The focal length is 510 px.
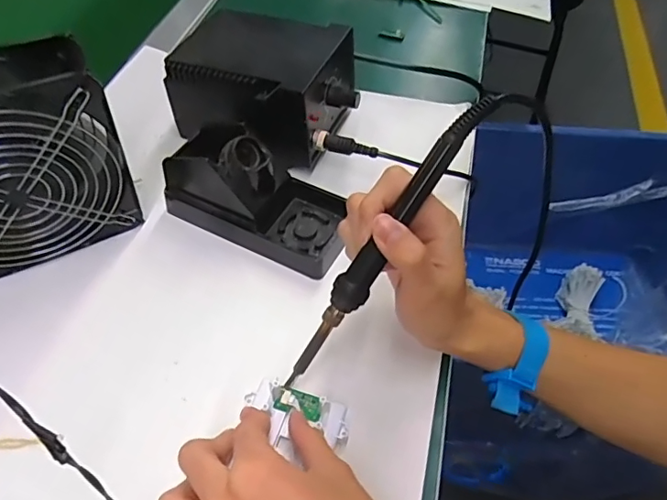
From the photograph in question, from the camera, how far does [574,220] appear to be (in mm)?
896

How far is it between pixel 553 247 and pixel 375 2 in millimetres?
558

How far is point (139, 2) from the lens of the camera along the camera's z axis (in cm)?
126.6

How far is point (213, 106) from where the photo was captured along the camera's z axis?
1.482 ft

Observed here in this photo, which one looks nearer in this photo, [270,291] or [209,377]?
[209,377]

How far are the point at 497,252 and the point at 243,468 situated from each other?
817 mm

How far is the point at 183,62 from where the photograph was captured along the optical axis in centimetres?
43.9

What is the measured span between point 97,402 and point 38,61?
9.05 inches

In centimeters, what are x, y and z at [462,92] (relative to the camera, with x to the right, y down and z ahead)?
(13.7, -16.9, 54.6)

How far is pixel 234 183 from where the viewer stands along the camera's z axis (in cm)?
39.0

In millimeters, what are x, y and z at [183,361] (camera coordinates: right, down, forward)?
(-107, 80, 367)

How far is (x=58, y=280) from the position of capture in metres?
0.407

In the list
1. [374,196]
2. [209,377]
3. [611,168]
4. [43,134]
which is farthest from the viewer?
[611,168]

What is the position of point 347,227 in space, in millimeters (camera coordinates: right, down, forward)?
(9, -14, 317)

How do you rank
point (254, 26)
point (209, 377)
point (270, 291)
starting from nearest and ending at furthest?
point (209, 377) < point (270, 291) < point (254, 26)

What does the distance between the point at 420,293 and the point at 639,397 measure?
0.630 feet

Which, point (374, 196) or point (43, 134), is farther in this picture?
point (43, 134)

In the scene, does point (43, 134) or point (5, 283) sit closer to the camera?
point (43, 134)

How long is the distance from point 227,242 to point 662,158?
699 millimetres

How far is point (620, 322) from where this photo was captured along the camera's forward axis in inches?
33.87

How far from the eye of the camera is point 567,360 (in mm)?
352

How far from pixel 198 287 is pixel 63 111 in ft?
0.520

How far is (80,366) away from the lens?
0.369 m
